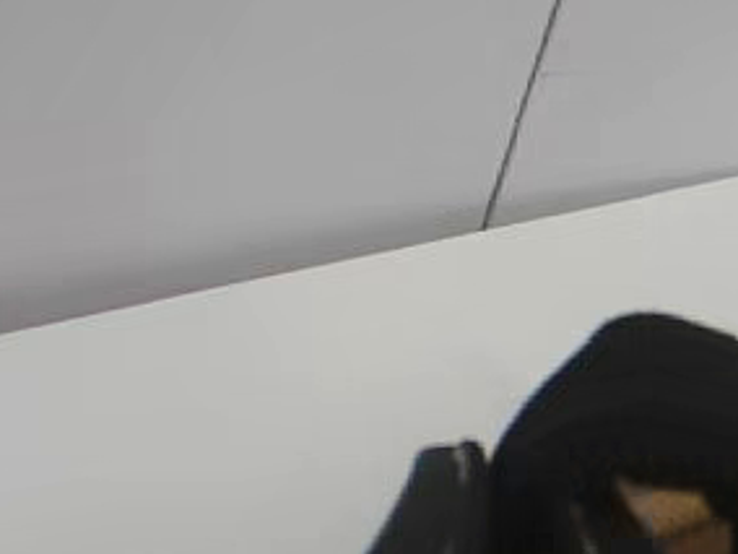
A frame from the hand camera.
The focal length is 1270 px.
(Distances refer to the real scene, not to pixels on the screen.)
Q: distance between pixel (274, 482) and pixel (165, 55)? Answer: About 16.0 cm
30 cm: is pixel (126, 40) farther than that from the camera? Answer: Yes
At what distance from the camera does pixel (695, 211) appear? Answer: About 65.7 cm
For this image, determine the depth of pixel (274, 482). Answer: About 44.0 cm
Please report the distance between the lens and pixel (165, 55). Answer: About 47.4 cm
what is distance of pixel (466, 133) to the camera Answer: About 58.4 cm
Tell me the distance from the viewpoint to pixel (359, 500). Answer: About 44.3 cm
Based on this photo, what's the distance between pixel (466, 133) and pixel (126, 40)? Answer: About 18.0 cm
